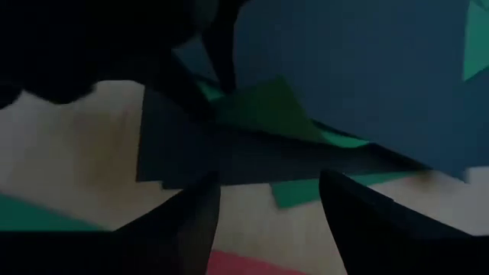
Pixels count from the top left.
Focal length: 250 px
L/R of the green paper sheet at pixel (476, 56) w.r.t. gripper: right
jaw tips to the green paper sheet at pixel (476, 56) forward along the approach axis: 13.2 centimeters
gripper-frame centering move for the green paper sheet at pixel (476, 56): 19.3 centimeters right, 4.8 centimeters up
